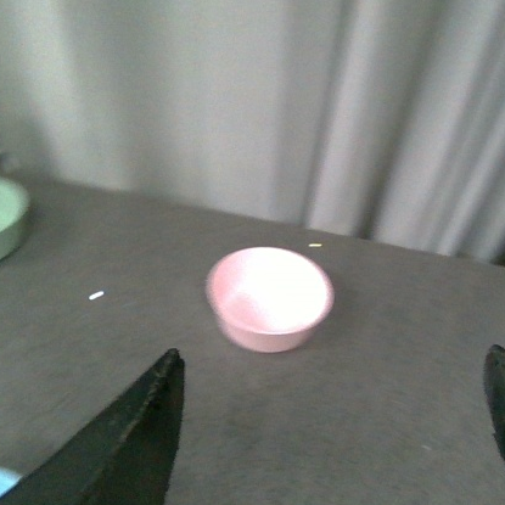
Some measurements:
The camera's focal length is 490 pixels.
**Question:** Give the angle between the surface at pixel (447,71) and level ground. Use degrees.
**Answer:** 87

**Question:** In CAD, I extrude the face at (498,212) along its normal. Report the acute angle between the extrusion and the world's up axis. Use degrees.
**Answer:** 86

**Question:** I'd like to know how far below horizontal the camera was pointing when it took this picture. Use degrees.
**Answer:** 40

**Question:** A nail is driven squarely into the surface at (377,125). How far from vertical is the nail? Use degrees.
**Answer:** 89

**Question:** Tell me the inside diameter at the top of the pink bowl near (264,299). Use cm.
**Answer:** 11

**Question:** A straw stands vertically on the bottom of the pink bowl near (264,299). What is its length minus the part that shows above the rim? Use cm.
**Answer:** 4

